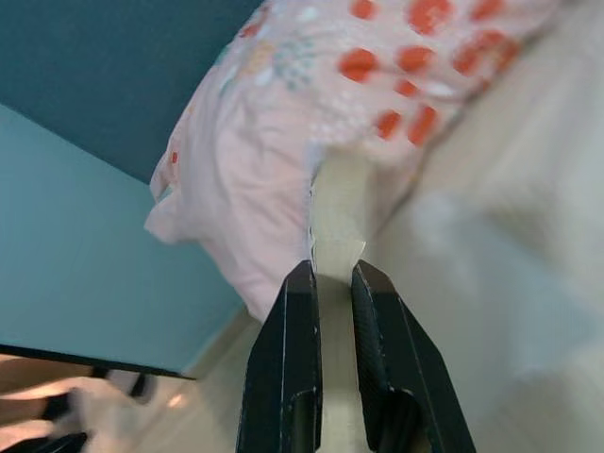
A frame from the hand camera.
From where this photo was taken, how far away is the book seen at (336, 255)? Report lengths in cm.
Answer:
10.4 centimeters, roughly.
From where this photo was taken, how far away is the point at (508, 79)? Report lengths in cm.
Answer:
40.4 centimeters, roughly.
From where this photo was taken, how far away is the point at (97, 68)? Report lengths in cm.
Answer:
51.5 centimeters, roughly.
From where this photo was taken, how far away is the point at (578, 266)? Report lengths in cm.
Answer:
29.9 centimeters, roughly.
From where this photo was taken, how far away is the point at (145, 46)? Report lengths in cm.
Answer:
53.0 centimeters, roughly.
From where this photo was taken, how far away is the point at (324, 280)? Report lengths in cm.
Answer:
10.2 centimeters, roughly.
